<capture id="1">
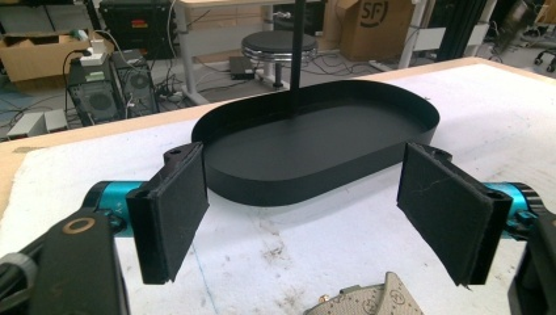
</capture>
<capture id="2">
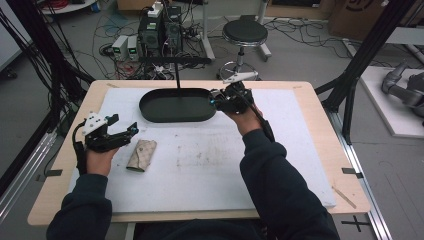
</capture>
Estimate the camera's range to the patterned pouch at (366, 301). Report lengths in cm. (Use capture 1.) Relative to the camera, the patterned pouch at (366, 301) sits at a depth of 15.7 cm.
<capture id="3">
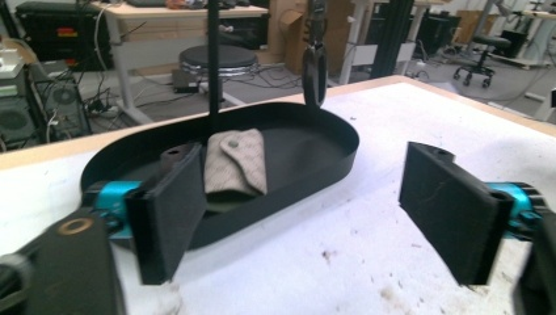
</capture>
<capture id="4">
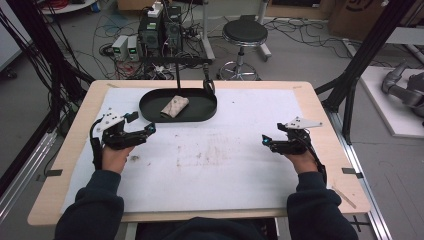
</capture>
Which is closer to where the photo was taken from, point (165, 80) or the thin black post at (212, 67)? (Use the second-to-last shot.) Checking point (165, 80) against the thin black post at (212, 67), the one with less depth is the thin black post at (212, 67).
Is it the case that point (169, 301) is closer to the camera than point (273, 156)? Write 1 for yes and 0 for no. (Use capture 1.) 1
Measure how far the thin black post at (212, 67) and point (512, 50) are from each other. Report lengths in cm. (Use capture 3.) distance from the thin black post at (212, 67) to point (512, 50) is roughly 494.9 cm
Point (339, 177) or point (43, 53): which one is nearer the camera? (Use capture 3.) Between point (339, 177) and point (43, 53), the one more in the foreground is point (339, 177).
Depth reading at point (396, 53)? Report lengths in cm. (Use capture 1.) The z-distance from the camera to point (396, 53) is 278.2 cm.
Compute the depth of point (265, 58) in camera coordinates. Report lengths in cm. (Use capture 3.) The estimated depth of point (265, 58) from the camera is 291.7 cm.
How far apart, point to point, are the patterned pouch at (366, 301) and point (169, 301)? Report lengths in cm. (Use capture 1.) Point (169, 301) lies at a distance from the patterned pouch at (366, 301) of about 12.2 cm.
